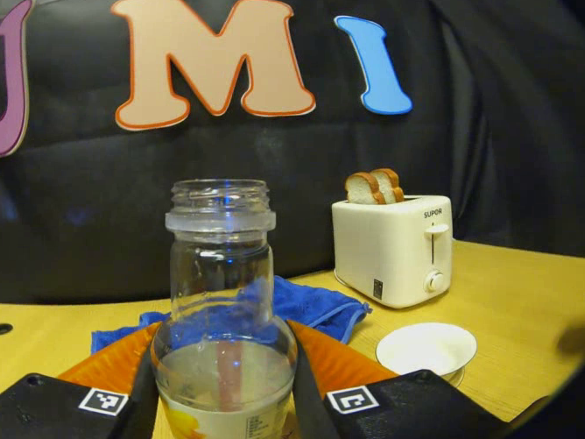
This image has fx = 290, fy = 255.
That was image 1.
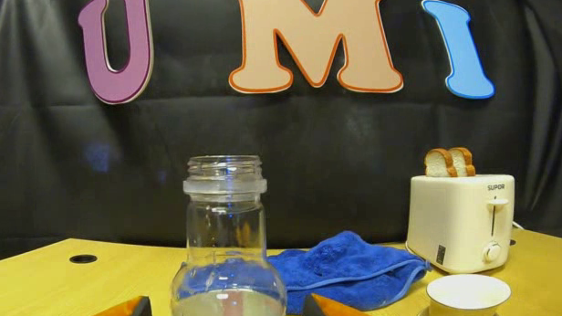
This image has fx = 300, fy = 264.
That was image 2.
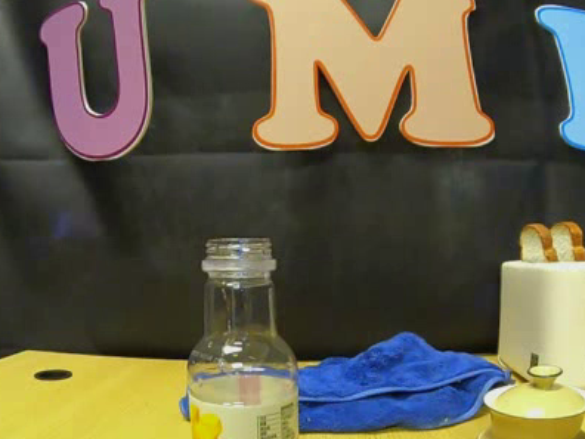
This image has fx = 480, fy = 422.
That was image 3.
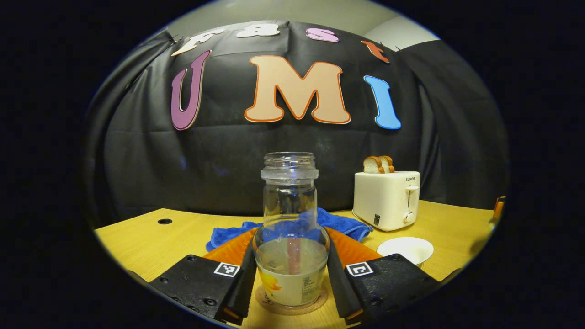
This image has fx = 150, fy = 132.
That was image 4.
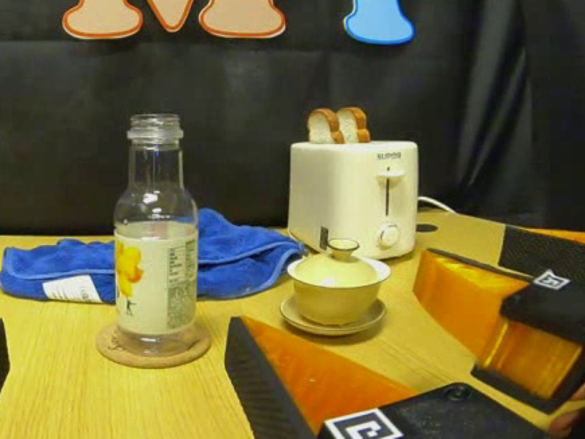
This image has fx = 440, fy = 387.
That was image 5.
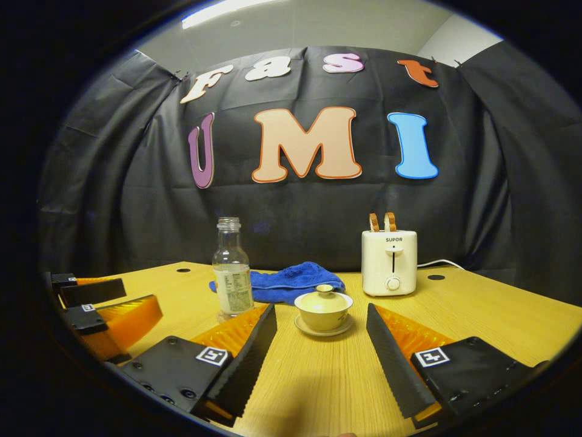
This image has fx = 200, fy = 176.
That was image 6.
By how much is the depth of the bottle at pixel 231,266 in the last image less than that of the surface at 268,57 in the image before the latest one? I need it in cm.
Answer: 33.0 centimetres
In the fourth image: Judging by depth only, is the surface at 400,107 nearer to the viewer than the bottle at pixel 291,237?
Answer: no
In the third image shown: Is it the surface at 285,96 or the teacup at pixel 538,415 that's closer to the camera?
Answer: the teacup at pixel 538,415
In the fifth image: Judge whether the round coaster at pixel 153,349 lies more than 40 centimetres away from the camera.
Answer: no
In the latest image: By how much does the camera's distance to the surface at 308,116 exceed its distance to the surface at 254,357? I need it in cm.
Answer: 54.5 centimetres
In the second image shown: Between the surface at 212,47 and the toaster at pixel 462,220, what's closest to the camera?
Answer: the toaster at pixel 462,220
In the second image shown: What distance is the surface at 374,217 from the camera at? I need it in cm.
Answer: 53.8 centimetres
